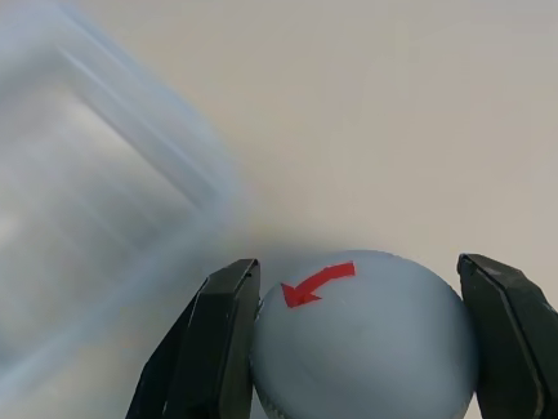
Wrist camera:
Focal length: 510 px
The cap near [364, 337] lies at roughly 10.2cm from the camera.
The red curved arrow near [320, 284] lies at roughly 11.4cm from the camera.
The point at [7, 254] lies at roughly 19.4cm from the camera.
